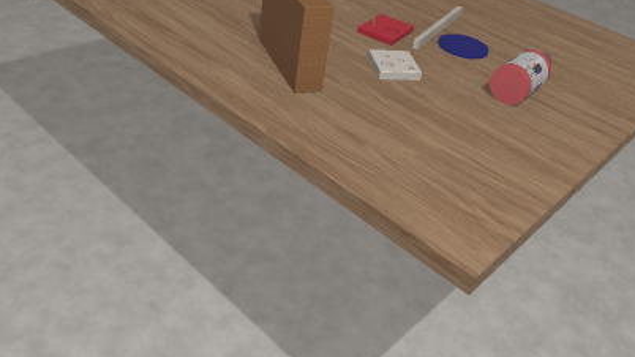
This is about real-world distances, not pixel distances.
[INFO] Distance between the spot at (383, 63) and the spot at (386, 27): 0.14 meters
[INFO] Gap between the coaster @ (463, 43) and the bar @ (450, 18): 0.01 meters
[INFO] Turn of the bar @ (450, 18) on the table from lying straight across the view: 58 degrees
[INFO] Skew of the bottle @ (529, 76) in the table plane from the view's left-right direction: 50 degrees
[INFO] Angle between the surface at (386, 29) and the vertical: 89 degrees
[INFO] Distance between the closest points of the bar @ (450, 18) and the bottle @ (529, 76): 0.16 meters
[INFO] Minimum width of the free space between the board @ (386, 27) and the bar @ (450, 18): 0.03 meters
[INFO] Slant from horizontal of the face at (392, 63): 2 degrees
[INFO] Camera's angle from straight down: 52 degrees
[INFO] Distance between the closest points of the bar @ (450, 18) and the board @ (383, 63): 0.05 meters
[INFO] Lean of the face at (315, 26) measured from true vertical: 0 degrees
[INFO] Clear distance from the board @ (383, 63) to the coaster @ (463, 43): 0.09 meters
